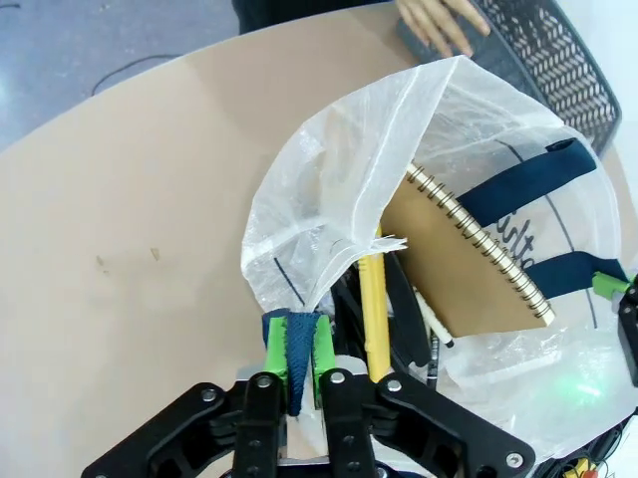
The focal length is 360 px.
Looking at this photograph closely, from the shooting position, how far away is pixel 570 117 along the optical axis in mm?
411

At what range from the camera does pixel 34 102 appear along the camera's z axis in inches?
40.27

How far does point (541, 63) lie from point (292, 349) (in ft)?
1.764

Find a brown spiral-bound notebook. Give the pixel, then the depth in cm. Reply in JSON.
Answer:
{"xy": [464, 263], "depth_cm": 19.6}

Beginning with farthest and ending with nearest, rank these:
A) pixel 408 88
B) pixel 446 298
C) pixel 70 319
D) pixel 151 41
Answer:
1. pixel 151 41
2. pixel 70 319
3. pixel 446 298
4. pixel 408 88

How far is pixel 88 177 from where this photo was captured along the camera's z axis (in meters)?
0.308

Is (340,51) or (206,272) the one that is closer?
(206,272)

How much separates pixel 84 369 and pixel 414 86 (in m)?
0.367

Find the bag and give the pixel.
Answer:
(339, 169)

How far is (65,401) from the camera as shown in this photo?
0.280 metres

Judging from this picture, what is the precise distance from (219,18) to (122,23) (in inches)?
16.46

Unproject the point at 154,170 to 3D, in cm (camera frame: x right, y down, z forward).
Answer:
(-16.3, -7.3, 32.7)

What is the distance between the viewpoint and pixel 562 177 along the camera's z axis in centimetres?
19.0

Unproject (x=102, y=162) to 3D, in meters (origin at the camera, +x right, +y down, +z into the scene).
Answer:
(-0.218, -0.082, 0.313)

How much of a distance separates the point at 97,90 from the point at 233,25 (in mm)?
598

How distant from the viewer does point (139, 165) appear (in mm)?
323

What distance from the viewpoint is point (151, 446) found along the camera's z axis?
0.242ft

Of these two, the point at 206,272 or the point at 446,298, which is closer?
the point at 446,298

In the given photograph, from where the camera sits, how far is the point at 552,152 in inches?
7.18
